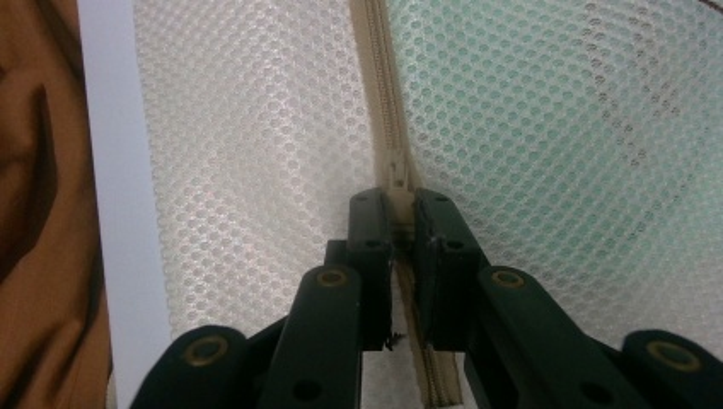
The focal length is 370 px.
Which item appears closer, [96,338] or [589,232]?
[589,232]

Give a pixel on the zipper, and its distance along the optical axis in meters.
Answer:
(387, 86), 0.108 meters

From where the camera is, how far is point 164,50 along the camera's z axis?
134 mm

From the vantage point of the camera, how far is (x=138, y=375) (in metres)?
0.13

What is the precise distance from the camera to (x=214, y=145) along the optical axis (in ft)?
0.43

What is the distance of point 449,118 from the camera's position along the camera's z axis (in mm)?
124

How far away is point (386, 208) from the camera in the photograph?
9.8cm

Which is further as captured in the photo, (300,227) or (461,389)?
(300,227)

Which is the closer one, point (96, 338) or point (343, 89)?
point (343, 89)

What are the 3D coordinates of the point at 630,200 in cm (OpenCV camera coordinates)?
(8.8, -0.1, 12.1)

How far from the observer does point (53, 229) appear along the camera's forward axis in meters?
0.18

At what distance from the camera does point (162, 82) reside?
133 mm

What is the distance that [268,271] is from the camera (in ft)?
0.41

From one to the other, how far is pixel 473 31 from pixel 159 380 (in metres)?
0.13

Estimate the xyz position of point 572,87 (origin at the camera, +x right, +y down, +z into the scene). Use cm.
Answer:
(7.0, -3.9, 12.2)

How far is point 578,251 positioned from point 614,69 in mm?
61

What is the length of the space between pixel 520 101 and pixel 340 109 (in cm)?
6.1

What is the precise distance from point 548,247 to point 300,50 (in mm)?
107
